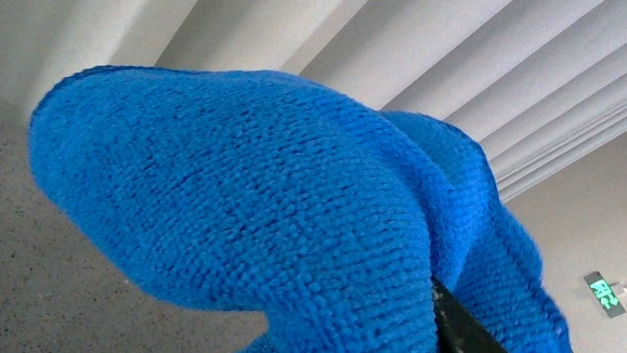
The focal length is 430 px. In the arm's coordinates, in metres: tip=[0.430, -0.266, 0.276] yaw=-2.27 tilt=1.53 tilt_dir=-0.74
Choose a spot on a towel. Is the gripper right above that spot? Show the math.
Towel: pixel (238, 191)
Spot straight below the gripper: (380, 291)
Error right in the picture: about -0.042 m
Error up in the picture: about -0.008 m (measured in the arm's xy plane; from this camera angle, the point appears above the landing spot)
Picture right, in the arm's axes = (cos(yaw), sin(yaw)) = (cos(-2.27), sin(-2.27)) = (-0.644, -0.765)
Picture up, in the arm's axes = (-sin(yaw), cos(yaw)) = (0.765, -0.644)
Move = error right * picture right + error up * picture up = -0.042 * (-0.644, -0.765) + (-0.008) * (0.765, -0.644) = (0.021, 0.037) m
Target = tip + move = (0.430, -0.266) + (0.021, 0.037) = (0.451, -0.229) m
Distance to move = sqrt(0.021^2 + 0.037^2) = 0.043 m
Lined up (within 0.02 m)? 0.043 >= 0.02, so no
